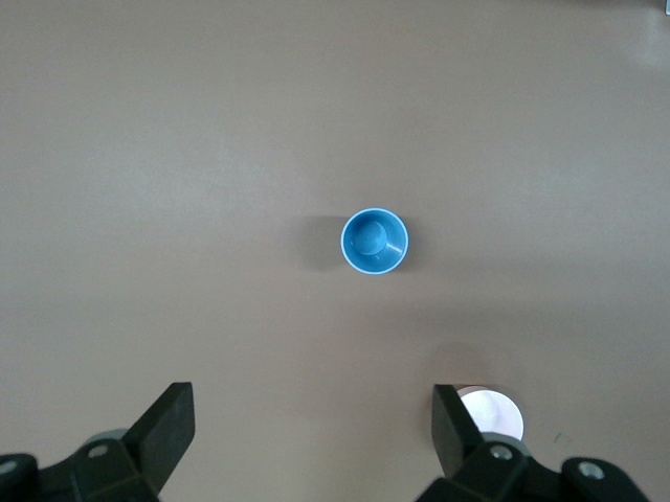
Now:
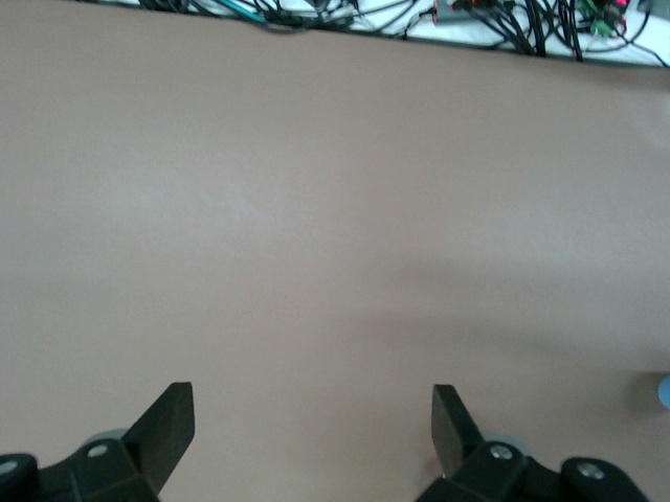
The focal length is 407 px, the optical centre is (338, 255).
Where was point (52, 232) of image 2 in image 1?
[40, 196]
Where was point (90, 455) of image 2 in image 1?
on the gripper
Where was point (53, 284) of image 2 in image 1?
[46, 247]
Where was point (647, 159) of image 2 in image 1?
[628, 78]
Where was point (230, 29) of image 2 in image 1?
out of view
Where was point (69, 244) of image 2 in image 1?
[58, 206]
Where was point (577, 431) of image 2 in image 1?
[570, 354]
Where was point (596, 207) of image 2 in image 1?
[578, 131]
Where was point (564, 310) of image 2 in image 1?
[552, 236]
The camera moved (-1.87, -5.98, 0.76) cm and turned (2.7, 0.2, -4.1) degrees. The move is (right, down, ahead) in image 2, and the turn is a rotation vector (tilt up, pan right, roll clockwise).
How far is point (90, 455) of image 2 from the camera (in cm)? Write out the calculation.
Match in image 1: it moves with the camera, so can't triangulate
Estimated depth ≈ 10.2 cm
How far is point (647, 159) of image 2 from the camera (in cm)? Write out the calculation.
Match in image 1: (628, 78)
Lens distortion: small
Without the rotation = (628, 78) rotated by (-2.7, -0.2, 4.1) degrees = (632, 121)
Parallax in y = 121 - 159 = -38 px
Pixels from centre = 121 - 255 = -134 px
Depth = (focal length * move down - pixels from centre * move ahead) / parallax = (407 * (-5.98) - (-134) * 0.76) / (-38) = (-2433.86 - (-101.84)) / (-38) = -2332.02 / (-38) = 61.4 cm
